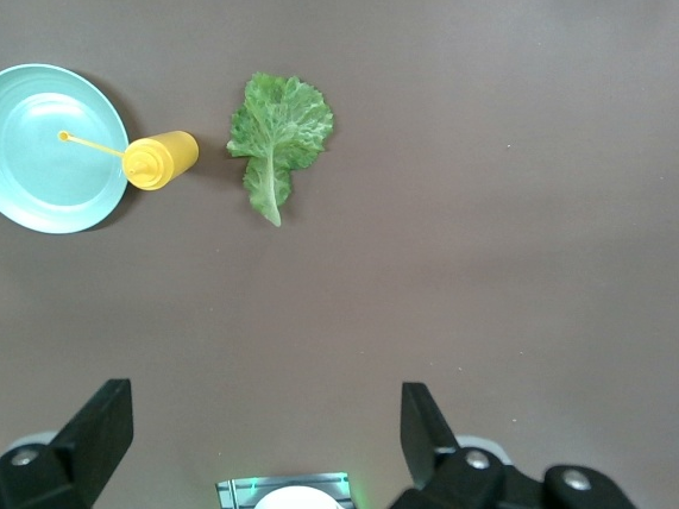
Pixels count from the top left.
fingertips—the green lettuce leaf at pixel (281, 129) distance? ~40.9 cm
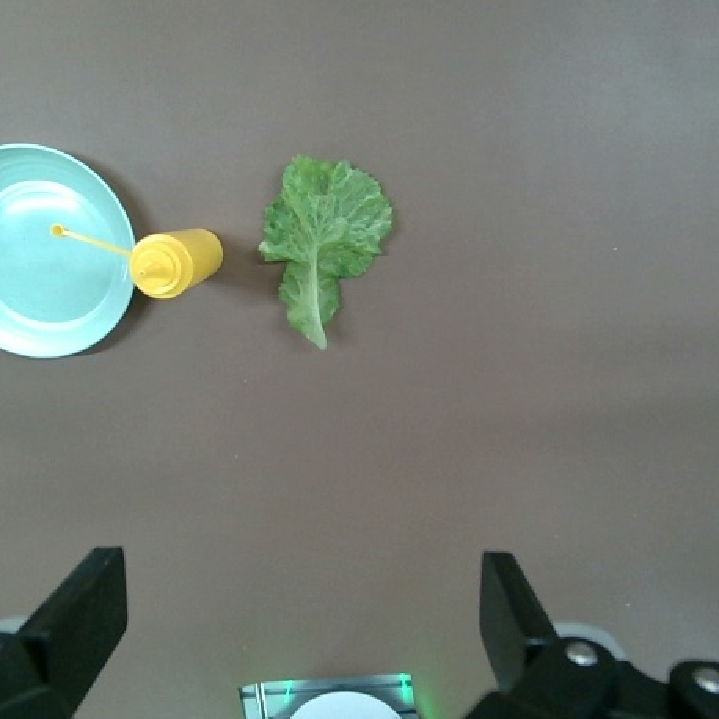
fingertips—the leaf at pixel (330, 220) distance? ~43.5 cm
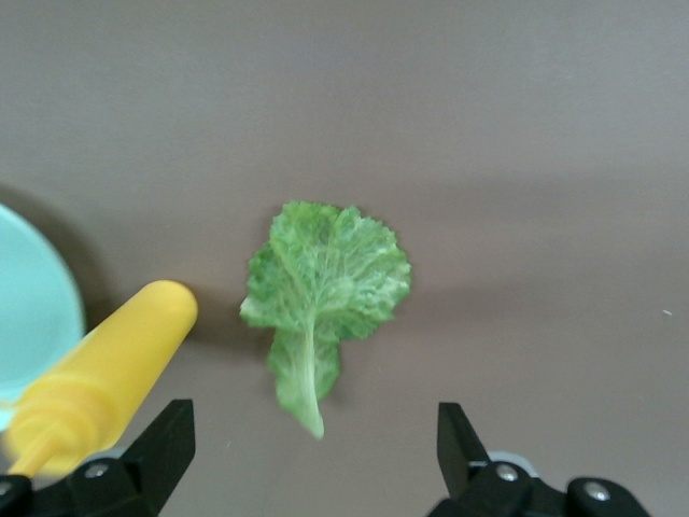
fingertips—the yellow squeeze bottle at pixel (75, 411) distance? ~10.9 cm
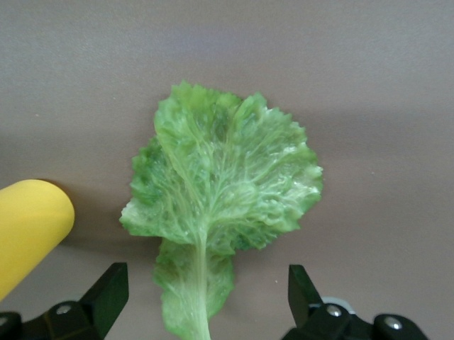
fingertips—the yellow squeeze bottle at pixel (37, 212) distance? ~10.4 cm
